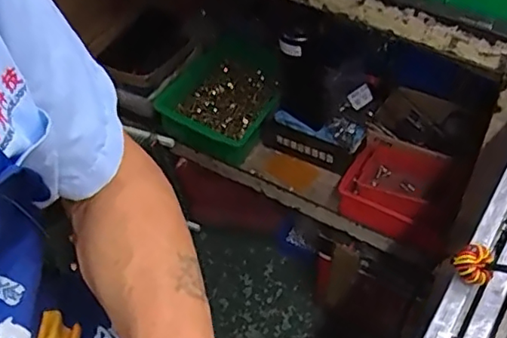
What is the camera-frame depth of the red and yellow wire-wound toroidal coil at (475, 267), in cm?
43.1
